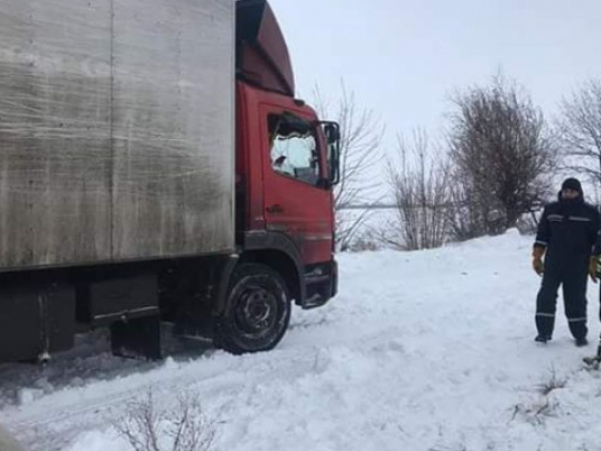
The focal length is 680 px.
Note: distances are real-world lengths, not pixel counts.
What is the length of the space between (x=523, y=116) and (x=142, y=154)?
22.1 meters

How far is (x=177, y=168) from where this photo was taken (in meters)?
6.21

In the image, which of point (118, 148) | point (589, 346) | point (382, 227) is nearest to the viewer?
point (118, 148)

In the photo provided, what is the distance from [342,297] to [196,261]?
412 cm

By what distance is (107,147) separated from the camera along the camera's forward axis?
5.62 metres

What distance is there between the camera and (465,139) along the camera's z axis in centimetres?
2550

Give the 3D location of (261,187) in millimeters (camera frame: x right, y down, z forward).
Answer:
(-412, -404, 7390)

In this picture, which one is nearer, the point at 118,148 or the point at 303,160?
the point at 118,148

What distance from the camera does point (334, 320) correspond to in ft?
30.3

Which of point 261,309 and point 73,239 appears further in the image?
point 261,309

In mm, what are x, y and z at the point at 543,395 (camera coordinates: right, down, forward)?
(1864, 1306, 5141)

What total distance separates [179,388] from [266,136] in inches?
112

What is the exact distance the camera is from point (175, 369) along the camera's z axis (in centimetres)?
668

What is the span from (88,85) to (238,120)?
6.68 feet

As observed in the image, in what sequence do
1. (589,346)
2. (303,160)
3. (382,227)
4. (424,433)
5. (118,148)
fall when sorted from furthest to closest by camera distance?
(382,227)
(303,160)
(589,346)
(118,148)
(424,433)

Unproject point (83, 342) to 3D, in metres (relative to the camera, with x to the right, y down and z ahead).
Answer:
(-2.35, 1.27, 7.61)

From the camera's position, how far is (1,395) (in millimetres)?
5925

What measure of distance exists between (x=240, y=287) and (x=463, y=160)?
61.9 ft

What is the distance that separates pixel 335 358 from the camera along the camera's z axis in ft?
21.0

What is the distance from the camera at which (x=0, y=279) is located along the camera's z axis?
543 cm

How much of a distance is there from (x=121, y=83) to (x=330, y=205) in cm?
340

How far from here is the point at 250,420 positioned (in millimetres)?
4967

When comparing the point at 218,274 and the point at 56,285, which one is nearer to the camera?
the point at 56,285
